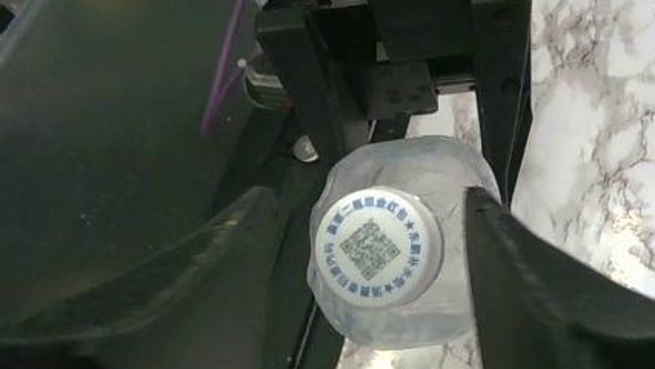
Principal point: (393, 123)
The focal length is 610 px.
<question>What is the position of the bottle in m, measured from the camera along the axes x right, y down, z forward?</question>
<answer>(-0.002, 0.040, 0.162)</answer>
